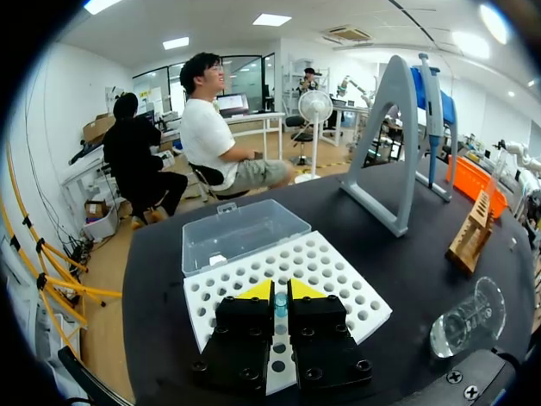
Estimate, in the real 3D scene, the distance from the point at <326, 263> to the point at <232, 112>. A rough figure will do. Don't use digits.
one hundred eighty-six centimetres
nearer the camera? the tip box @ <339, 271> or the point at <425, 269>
the tip box @ <339, 271>
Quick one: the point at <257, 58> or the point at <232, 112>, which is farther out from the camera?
the point at <257, 58>
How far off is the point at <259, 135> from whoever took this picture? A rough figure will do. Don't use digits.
three hundred seventy-two centimetres
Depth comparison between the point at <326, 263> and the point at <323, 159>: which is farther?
the point at <323, 159>
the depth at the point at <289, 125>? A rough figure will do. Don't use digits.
two hundred twenty-nine centimetres
